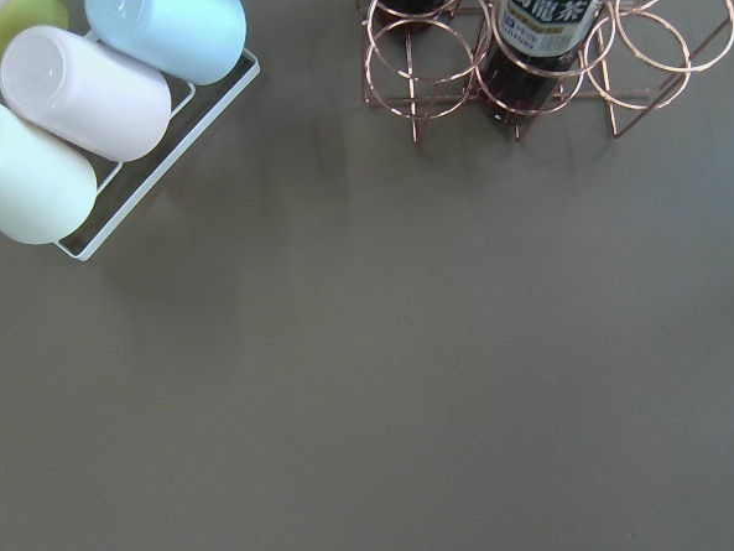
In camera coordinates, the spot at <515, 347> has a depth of 47 cm.
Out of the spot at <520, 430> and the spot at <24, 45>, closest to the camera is the spot at <24, 45>.
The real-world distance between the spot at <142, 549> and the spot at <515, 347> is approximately 33 cm.
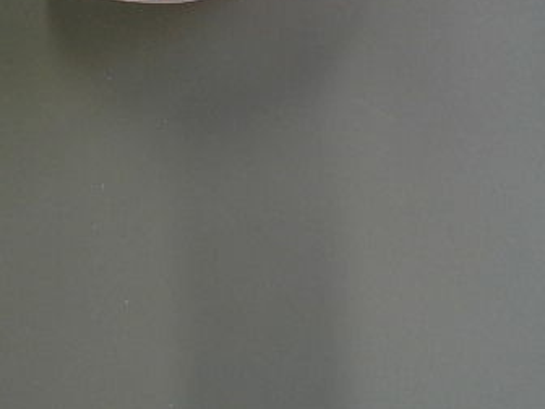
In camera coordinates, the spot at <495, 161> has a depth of 41 cm.
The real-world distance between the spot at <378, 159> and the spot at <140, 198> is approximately 14 cm.
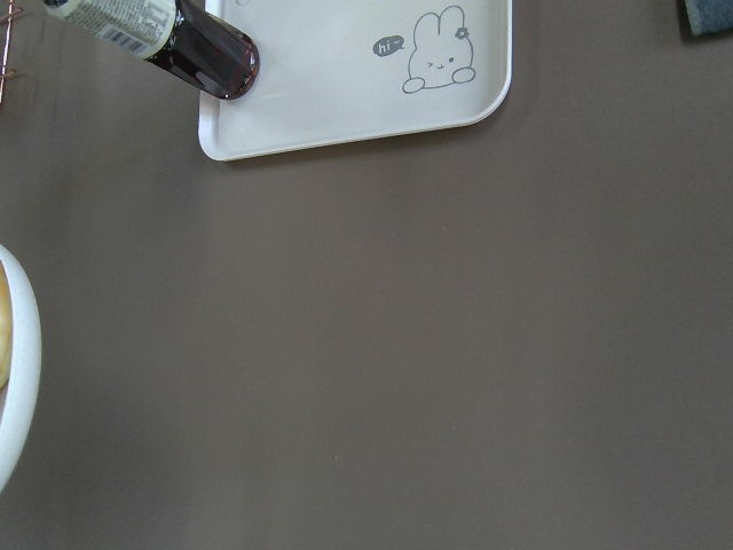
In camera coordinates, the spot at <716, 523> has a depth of 30 cm.
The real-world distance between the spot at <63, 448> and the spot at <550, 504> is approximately 54 cm.
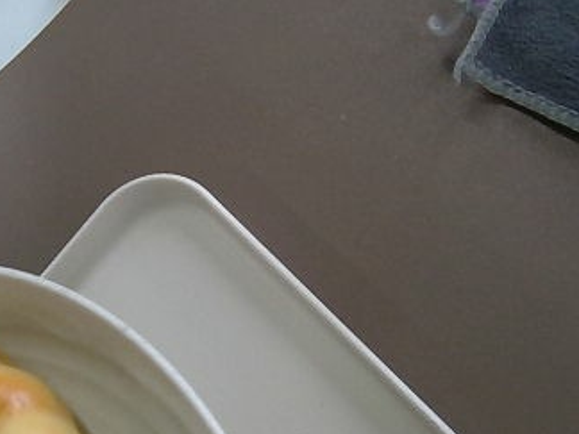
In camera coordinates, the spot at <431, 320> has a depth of 29 cm.
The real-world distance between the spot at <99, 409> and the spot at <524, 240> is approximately 16 cm.
